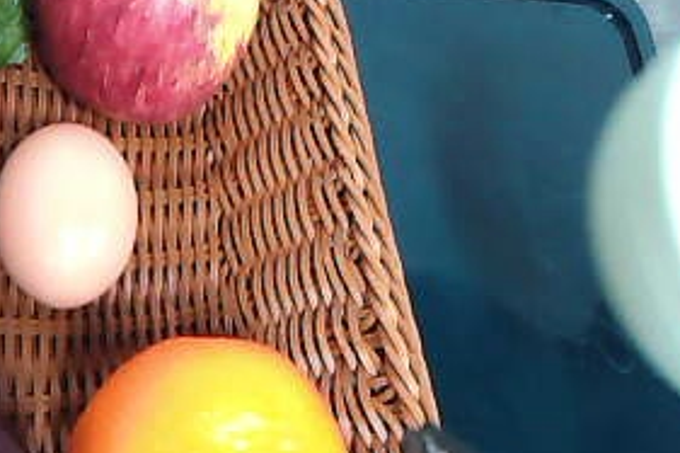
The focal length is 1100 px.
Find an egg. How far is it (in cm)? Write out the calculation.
Position in the image: (64, 204)
Endpoints: (65, 124), (65, 308)
Size in the image = 308 - 124 = 184 px
Real size ≈ 5.8 cm
Depth = focal length * real size / size in the image = 1100 * 5.8 / 184 = 34.7 cm
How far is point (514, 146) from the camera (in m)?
0.452
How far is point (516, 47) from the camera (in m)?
0.476
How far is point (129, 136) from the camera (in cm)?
38.4
